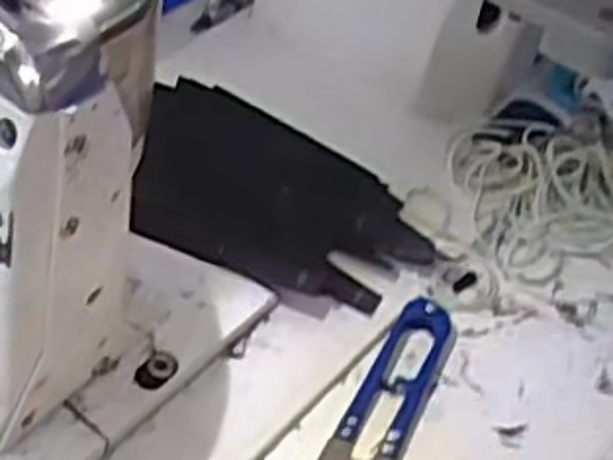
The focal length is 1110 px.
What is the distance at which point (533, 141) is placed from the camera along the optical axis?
540 mm

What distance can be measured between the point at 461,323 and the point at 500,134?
118mm

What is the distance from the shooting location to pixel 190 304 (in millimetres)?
443

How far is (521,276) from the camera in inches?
19.52

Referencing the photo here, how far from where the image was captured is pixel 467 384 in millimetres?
452

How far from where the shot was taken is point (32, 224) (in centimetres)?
31.5

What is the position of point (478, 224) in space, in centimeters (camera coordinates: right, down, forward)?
(7.7, -0.3, 51.0)

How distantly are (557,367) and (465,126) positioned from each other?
0.481 feet

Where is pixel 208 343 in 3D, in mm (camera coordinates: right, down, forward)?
(-39, 45, 436)

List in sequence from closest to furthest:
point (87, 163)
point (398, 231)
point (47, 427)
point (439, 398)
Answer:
point (87, 163) < point (47, 427) < point (439, 398) < point (398, 231)

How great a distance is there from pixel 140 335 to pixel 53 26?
0.166 m

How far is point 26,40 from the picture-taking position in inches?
11.29

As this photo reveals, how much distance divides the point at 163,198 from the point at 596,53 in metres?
0.188

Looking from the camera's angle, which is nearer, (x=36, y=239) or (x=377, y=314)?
(x=36, y=239)

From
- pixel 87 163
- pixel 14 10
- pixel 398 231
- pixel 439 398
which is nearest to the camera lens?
pixel 14 10

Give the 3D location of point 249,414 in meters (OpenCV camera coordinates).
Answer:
(-0.022, 0.070, 0.425)

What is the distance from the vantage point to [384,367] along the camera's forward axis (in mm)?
450

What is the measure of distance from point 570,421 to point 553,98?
19.1cm

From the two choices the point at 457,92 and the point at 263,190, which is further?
the point at 457,92

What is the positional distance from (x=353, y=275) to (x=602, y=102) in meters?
0.170

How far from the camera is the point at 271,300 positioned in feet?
1.493

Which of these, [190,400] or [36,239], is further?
[190,400]

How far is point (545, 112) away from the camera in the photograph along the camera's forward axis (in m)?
0.572
